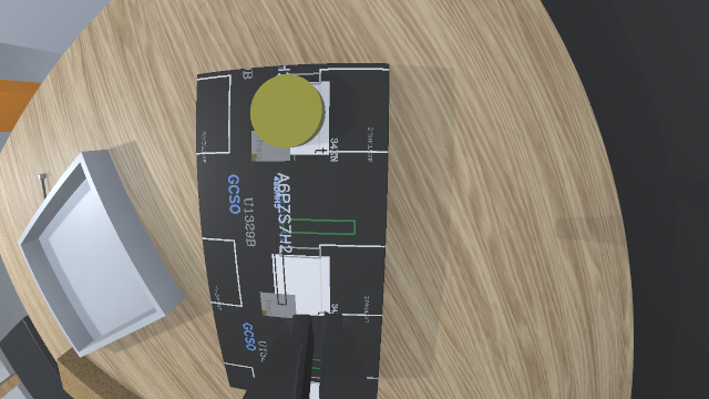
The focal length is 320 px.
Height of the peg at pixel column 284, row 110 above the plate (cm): 1.1
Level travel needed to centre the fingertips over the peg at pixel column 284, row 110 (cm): 7.1
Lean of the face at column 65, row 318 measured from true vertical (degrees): 1
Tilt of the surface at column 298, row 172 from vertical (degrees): 90
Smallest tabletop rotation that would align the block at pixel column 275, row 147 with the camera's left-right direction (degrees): 89
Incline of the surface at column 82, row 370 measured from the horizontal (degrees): 90
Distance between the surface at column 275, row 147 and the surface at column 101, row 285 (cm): 19.4
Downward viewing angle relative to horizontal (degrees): 79
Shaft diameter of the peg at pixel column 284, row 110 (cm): 3.2
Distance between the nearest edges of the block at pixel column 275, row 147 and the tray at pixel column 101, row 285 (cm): 3.6
